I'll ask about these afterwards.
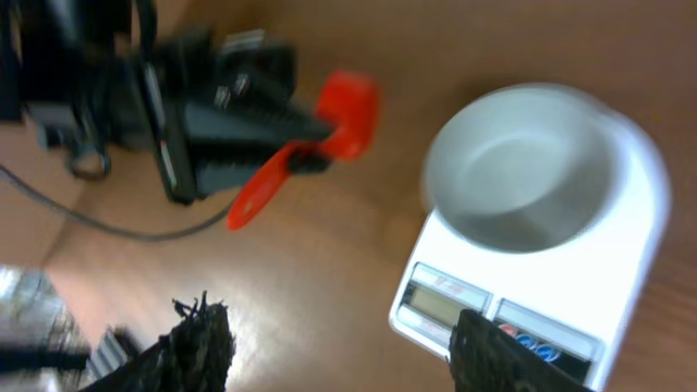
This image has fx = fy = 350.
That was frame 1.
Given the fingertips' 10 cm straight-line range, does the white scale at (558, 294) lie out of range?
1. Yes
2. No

1

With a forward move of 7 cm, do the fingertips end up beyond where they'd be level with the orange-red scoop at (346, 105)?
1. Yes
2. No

2

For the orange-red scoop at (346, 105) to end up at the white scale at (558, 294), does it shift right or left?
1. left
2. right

2

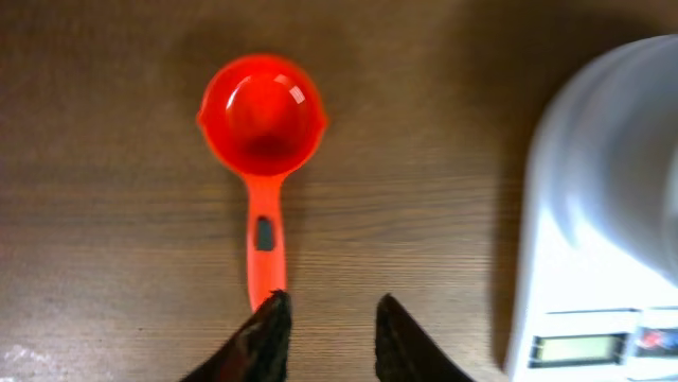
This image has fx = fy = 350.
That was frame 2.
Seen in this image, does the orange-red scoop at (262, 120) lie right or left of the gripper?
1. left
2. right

1

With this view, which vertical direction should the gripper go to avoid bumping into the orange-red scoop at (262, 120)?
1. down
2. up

1

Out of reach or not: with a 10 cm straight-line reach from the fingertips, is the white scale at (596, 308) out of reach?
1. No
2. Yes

2

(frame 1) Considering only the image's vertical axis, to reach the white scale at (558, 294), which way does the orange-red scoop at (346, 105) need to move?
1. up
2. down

2

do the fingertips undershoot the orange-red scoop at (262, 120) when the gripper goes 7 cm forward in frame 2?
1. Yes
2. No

1

